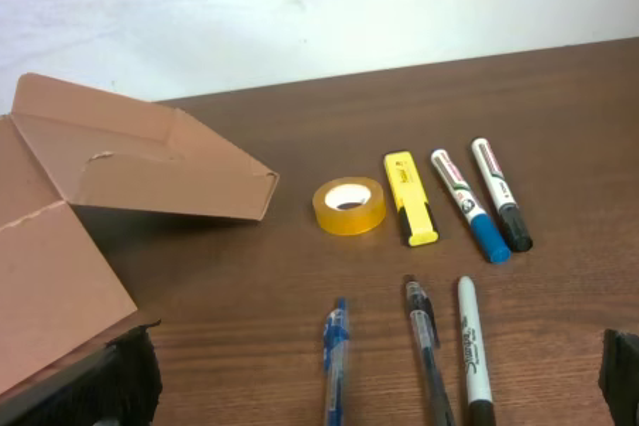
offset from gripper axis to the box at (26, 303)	left: 20.9 centimetres; down: 10.0 centimetres
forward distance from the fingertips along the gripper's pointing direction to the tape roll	26.6 centimetres
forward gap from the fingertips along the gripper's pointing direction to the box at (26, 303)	13.8 centimetres
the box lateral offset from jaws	left: 20.9 centimetres
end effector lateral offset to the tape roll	left: 3.0 centimetres
